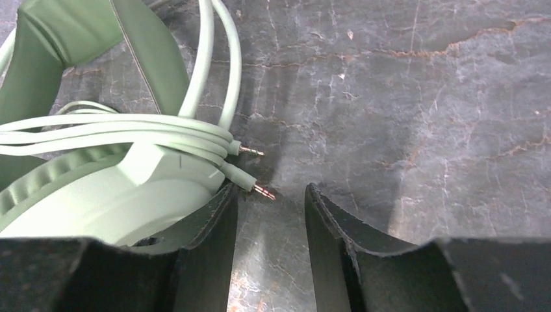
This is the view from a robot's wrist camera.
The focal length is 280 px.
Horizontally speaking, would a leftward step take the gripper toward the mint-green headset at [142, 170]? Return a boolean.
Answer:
True
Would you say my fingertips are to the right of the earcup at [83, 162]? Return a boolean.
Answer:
True
